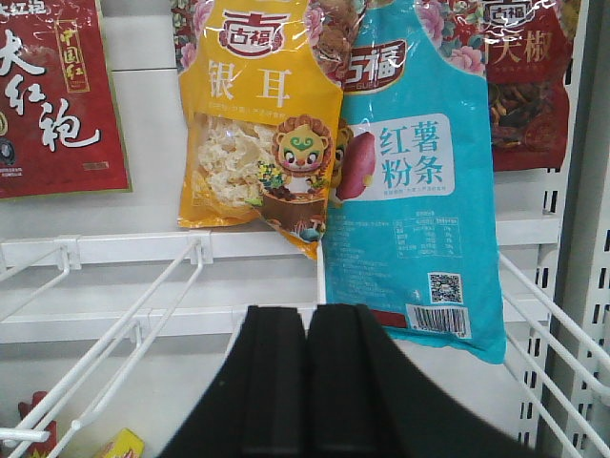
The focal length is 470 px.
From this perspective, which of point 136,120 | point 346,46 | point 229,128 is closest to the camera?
point 346,46

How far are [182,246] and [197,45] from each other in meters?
0.219

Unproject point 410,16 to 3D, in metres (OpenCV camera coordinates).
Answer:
(0.089, -0.165, 0.400)

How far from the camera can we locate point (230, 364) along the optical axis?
92 millimetres

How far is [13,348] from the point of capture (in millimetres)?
598

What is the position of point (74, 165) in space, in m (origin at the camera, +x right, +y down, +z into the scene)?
(-0.237, -0.049, 0.488)

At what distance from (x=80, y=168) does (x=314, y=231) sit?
0.823 ft

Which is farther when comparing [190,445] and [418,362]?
[418,362]

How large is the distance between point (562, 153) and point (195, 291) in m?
0.440

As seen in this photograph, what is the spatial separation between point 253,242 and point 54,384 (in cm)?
33.2

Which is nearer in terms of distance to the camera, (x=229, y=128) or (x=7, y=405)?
(x=229, y=128)

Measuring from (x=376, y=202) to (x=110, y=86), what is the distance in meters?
0.287

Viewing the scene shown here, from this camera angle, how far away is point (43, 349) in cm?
59.9

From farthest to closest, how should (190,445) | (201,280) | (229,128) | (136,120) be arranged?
(201,280) → (136,120) → (229,128) → (190,445)

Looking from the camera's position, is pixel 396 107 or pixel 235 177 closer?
pixel 396 107

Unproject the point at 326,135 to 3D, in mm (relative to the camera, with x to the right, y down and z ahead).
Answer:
(20, -72, 437)

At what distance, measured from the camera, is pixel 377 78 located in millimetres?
424

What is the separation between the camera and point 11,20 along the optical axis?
1.469 feet

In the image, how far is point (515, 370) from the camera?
63.6 cm

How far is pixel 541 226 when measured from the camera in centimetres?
53.5

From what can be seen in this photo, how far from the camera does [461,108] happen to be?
394 millimetres

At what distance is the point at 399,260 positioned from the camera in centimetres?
45.1

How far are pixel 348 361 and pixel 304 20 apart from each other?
0.371 m
